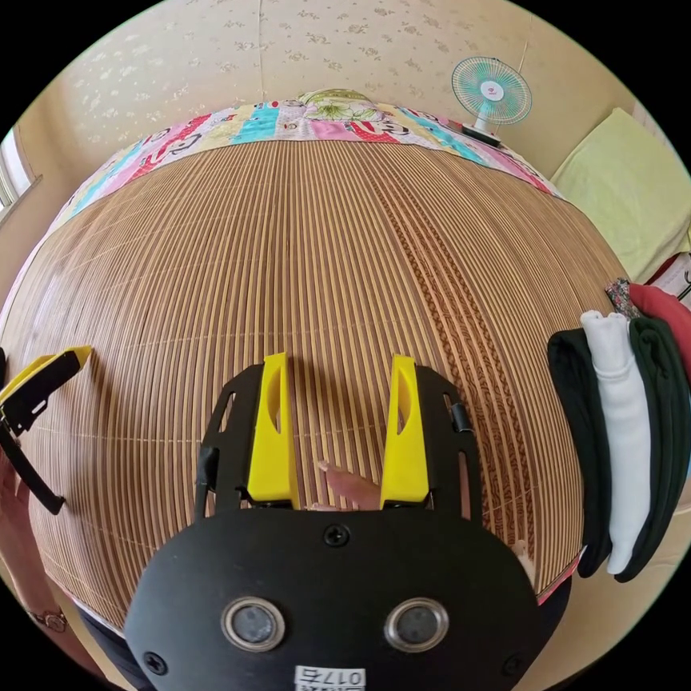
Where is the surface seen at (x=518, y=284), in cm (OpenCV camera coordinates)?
(20.3, -7.5, 21.6)

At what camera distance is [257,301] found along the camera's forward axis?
0.566 feet

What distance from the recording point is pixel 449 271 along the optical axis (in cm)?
20.7

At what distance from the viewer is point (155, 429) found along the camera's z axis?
0.121 meters

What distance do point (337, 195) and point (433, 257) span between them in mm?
144

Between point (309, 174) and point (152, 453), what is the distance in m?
0.372

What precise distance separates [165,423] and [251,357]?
82 mm

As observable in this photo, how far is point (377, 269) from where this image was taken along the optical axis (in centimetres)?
19.7

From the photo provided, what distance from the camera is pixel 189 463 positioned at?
0.380 feet

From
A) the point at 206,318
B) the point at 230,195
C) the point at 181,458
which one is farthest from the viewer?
the point at 230,195

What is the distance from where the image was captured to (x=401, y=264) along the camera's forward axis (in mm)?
204

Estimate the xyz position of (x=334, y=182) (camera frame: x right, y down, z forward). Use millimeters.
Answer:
(-13, -223, 265)

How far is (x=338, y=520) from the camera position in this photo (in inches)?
1.76

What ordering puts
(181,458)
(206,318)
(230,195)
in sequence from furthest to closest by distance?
(230,195), (206,318), (181,458)

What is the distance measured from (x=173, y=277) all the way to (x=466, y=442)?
0.859ft

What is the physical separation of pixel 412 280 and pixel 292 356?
0.125m

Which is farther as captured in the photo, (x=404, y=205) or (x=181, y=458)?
(x=404, y=205)

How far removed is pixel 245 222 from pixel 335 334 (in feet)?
0.564

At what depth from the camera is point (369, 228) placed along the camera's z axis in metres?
0.223

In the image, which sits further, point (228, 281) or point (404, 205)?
point (404, 205)

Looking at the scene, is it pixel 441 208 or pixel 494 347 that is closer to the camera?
pixel 494 347

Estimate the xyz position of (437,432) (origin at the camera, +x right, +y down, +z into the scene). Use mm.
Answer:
(35, 32, 77)

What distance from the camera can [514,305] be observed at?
0.655 ft
